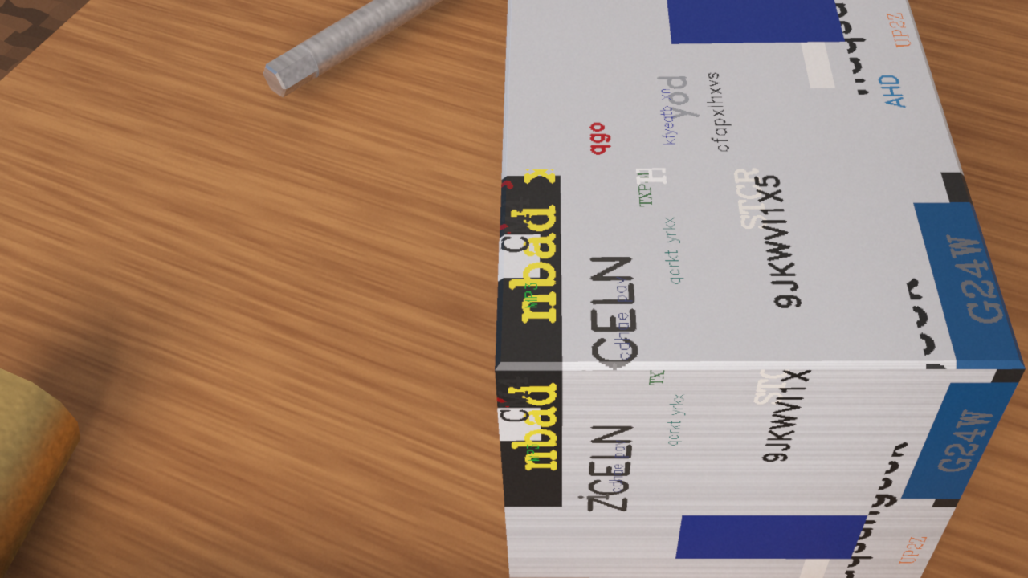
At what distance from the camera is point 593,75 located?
193 mm

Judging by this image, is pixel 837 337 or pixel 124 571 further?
pixel 124 571

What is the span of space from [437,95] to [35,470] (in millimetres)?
129

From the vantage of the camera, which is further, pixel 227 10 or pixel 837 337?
pixel 227 10

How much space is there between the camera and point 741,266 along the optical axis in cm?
16.5

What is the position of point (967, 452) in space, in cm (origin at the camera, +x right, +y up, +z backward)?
(6.4, -2.3, -16.9)

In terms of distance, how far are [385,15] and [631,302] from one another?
0.15 meters

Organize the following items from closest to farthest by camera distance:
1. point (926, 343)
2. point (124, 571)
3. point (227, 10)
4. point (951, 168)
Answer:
1. point (926, 343)
2. point (951, 168)
3. point (124, 571)
4. point (227, 10)

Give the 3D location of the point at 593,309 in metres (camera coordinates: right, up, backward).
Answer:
(0.011, -0.003, -0.161)

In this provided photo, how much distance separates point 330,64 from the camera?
0.910 ft

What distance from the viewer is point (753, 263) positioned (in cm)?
16.6

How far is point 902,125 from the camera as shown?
183 millimetres

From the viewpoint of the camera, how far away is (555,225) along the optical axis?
172mm

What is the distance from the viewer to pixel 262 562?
0.675ft

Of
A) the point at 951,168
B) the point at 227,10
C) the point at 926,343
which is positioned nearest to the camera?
the point at 926,343

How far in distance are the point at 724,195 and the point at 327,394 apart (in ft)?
0.30

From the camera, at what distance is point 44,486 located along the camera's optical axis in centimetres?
20.3

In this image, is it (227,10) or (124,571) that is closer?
(124,571)

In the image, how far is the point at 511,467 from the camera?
6.87 inches

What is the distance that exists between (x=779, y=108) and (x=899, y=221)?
0.092 ft

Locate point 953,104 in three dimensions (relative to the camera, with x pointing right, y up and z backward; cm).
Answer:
(10.2, 4.3, -27.6)

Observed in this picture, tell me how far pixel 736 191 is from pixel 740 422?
0.03m

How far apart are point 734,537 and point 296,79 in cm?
14.7
